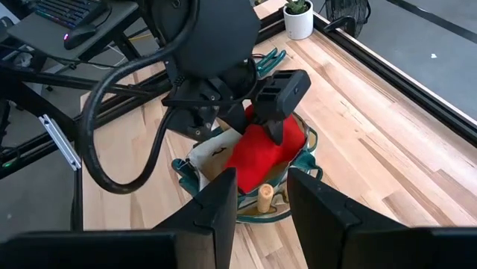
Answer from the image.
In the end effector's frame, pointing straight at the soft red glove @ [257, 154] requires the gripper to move down.
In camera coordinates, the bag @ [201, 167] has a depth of 363 millimeters.
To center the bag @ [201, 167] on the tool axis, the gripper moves 74 millimeters left and 119 millimeters down.
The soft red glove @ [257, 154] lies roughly 203 millimeters from the fingertips.
